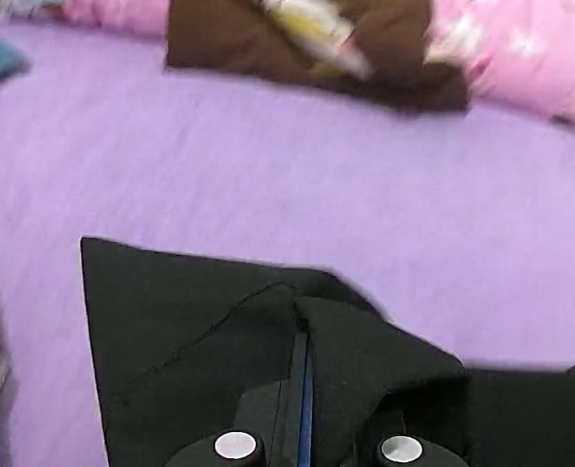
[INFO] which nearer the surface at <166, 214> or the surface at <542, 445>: the surface at <542, 445>
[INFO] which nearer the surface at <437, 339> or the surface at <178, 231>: the surface at <437, 339>
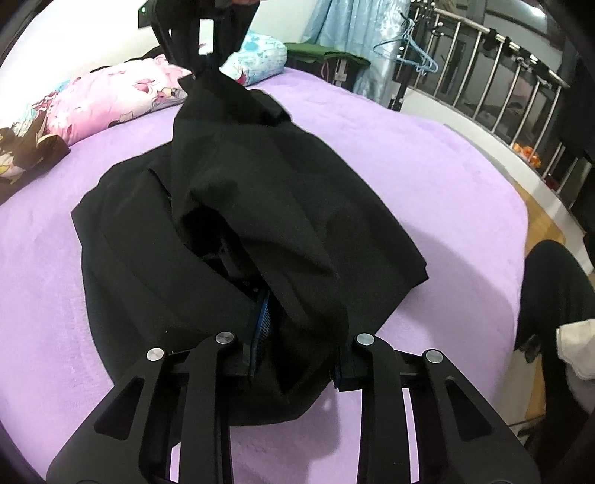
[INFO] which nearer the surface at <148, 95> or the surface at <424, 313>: the surface at <424, 313>
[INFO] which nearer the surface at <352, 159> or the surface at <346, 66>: the surface at <352, 159>
